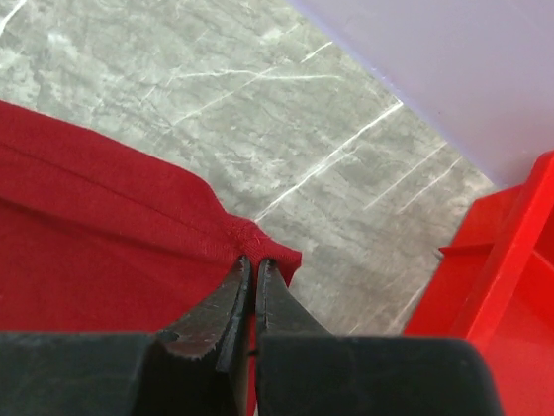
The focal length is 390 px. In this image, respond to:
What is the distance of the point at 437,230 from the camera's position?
0.284 metres

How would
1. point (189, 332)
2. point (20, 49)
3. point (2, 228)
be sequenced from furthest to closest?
1. point (20, 49)
2. point (2, 228)
3. point (189, 332)

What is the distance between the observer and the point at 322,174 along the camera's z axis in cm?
26.3

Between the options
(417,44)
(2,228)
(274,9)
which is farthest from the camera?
(274,9)

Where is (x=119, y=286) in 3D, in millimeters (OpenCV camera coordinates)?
(-84, 42, 205)

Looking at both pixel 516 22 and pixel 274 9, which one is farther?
pixel 274 9

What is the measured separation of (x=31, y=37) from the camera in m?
0.222

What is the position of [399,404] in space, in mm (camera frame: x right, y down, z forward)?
(9, 15, 30)

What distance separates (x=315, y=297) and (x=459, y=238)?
0.377ft

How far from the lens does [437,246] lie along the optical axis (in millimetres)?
282

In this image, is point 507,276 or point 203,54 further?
point 203,54

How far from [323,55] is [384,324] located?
19.1 centimetres

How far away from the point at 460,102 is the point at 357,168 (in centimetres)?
8.4

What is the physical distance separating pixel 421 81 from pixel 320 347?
28.0 centimetres

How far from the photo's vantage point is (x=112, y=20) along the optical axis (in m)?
0.238

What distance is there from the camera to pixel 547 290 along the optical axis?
0.989 ft

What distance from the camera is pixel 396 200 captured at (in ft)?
0.910

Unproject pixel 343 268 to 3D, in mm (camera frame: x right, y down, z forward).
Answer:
(44, 40, 257)

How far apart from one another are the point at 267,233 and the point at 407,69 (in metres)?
0.151

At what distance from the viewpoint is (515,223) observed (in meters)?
0.211

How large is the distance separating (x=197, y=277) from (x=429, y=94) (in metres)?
0.206

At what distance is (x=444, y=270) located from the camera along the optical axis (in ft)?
0.868

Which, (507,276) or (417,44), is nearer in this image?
(507,276)
